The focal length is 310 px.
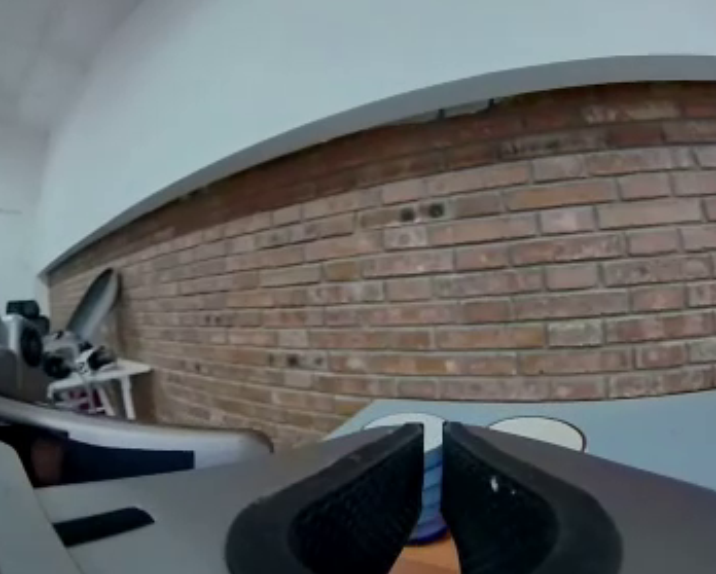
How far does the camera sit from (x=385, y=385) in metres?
0.732

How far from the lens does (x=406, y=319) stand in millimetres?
700

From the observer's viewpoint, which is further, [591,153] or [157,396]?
[157,396]

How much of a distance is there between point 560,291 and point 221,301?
991 millimetres

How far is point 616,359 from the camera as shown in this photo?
0.471 m

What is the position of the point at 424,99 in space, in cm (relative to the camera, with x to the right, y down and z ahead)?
(12.3, -38.5, 57.1)

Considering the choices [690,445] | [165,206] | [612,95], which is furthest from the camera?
[165,206]

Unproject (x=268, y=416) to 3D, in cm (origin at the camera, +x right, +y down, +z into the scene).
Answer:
(-28.4, 39.5, 94.2)

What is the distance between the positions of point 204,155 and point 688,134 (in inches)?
48.51

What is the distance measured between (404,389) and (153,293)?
1.174m

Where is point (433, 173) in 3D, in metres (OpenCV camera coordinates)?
(0.162, -0.255, 0.660)

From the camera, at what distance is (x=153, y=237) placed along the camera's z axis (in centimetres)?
129.5

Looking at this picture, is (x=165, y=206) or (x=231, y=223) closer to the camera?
(x=231, y=223)

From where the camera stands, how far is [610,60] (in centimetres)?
35.8

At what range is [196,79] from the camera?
37.44 inches

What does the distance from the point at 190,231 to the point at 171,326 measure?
1.263 feet

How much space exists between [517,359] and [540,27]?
2.175 feet

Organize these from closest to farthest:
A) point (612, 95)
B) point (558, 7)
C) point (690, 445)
point (690, 445) → point (558, 7) → point (612, 95)

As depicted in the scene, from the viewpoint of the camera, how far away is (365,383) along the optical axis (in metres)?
0.760

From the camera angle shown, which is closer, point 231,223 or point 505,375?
point 505,375

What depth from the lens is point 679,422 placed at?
32.0 centimetres

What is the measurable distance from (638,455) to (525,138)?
0.621m

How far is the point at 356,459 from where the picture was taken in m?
0.084
